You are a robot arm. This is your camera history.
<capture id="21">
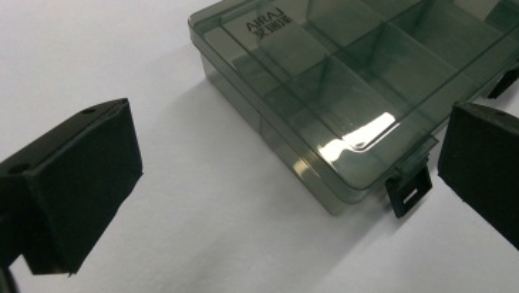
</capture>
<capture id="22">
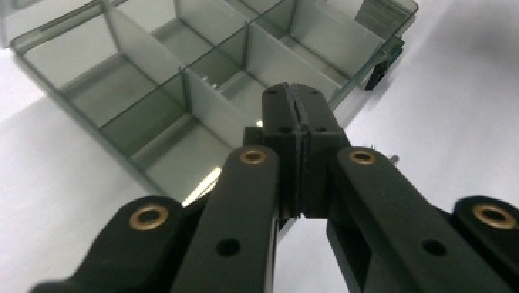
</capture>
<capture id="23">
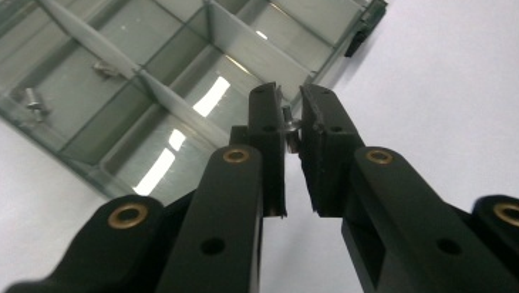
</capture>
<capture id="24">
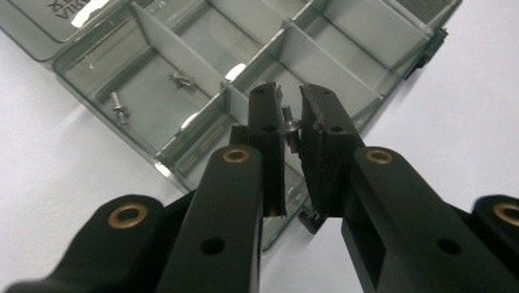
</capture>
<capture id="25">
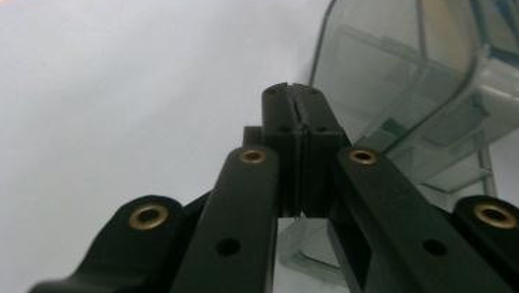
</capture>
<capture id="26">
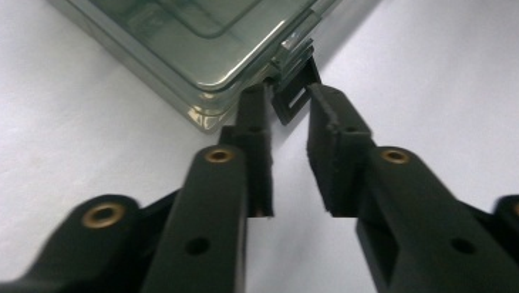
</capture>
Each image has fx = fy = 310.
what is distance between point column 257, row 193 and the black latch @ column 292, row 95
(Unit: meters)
0.06 m.
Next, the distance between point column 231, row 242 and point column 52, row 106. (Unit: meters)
0.11 m.
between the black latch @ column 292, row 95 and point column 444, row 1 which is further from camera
Point column 444, row 1.
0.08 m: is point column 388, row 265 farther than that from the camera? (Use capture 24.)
No.
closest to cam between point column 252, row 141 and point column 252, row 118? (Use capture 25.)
Point column 252, row 141.
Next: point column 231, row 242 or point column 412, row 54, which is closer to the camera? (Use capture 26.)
Point column 231, row 242.
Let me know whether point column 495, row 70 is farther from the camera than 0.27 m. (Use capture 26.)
No.
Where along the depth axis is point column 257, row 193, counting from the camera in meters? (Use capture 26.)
0.09 m.
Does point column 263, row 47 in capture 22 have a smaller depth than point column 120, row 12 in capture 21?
Yes.
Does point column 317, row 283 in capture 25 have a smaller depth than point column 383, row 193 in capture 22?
No.
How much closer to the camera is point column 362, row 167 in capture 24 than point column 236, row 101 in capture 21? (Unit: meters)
0.11 m.
